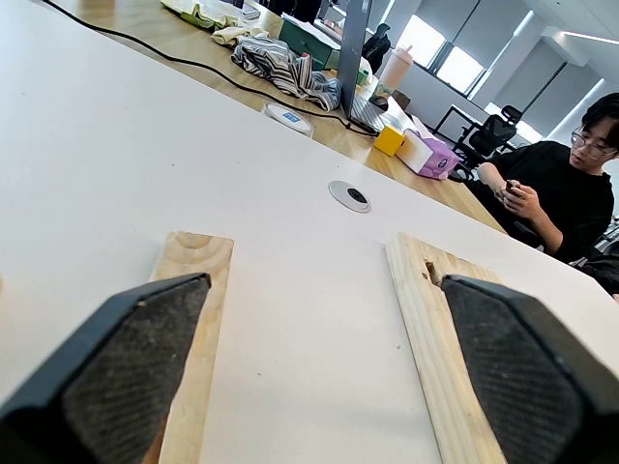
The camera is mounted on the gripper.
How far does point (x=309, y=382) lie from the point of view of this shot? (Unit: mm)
about 170 millimeters

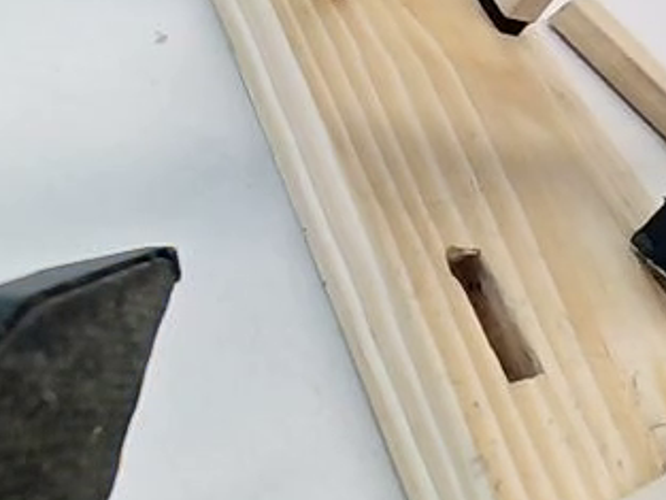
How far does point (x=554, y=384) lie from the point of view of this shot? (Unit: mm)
about 157 millimeters

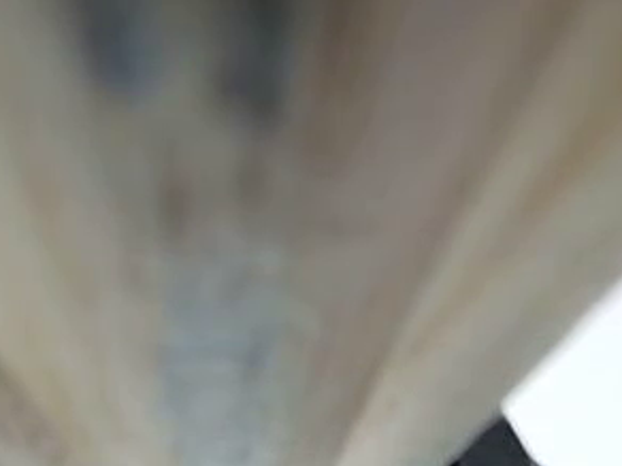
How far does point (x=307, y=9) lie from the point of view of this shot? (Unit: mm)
about 40 millimeters

